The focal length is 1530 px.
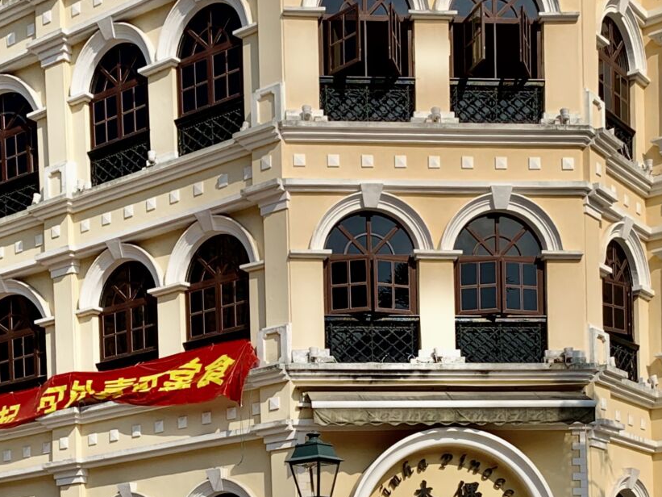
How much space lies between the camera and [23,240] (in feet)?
88.0

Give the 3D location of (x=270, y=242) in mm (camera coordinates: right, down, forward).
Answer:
(-897, -86, 22688)

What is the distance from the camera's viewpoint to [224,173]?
930 inches

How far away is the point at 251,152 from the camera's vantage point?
2314cm

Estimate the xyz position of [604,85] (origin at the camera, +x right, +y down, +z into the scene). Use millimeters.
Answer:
(4321, -2557, 24603)

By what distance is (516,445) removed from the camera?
22.0 meters

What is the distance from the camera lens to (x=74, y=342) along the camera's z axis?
83.8 feet

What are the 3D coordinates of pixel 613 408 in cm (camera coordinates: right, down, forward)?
(431, 245, 2338)

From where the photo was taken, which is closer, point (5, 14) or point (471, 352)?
point (471, 352)

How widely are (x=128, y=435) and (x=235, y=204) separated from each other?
425cm

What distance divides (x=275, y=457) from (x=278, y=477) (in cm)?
30

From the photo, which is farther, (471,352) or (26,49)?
(26,49)

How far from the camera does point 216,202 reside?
23599 mm

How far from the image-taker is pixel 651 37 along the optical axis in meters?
26.0

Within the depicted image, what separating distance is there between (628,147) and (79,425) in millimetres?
10118

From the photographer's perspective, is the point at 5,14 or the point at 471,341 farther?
the point at 5,14

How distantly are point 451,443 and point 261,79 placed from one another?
6.18 m

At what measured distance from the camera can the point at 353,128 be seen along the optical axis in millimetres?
22655

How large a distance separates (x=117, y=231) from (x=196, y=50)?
3227 millimetres

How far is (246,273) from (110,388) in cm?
314

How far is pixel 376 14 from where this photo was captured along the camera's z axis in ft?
76.4
